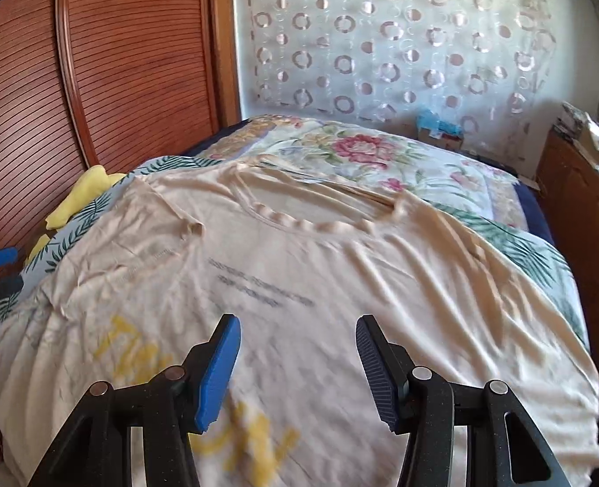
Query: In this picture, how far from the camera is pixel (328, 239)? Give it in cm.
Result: About 23.6 centimeters
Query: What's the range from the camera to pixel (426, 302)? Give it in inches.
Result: About 7.2 inches
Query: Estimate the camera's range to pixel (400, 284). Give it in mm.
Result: About 197 millimeters
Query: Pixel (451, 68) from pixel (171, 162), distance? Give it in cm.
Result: About 180.7 centimeters
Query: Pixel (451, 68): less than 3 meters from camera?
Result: Yes
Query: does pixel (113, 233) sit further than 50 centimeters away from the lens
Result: No
